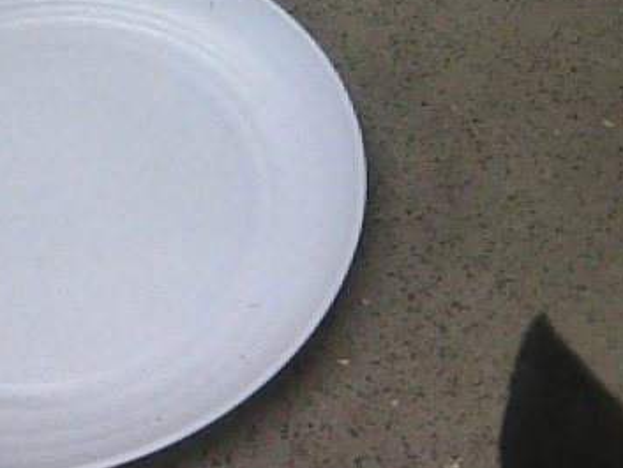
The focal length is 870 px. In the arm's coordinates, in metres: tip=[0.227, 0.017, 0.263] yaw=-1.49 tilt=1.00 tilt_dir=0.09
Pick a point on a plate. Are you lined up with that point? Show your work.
Plate: pixel (43, 177)
Going straight down, the gripper lands: below the picture
Gap right in the picture ≈ -0.067 m
Gap up in the picture ≈ 0.159 m
Picture right, in the arm's axes = (cos(yaw), sin(yaw)) = (cos(-1.49), sin(-1.49)) = (0.081, -0.997)
Picture up, in the arm's axes = (-sin(yaw), cos(yaw)) = (0.997, 0.081)
Move = gap right × picture right + gap up × picture up = -0.067 × (0.081, -0.997) + 0.159 × (0.997, 0.081) = (0.153, 0.080) m
New position = tip + move = (0.227, 0.017) + (0.153, 0.080) = (0.380, 0.097) m
Length of the move = √(0.153² + 0.080²) = 0.173 m
Lined up (within 0.02 m)? 0.173 ≥ 0.02, so no
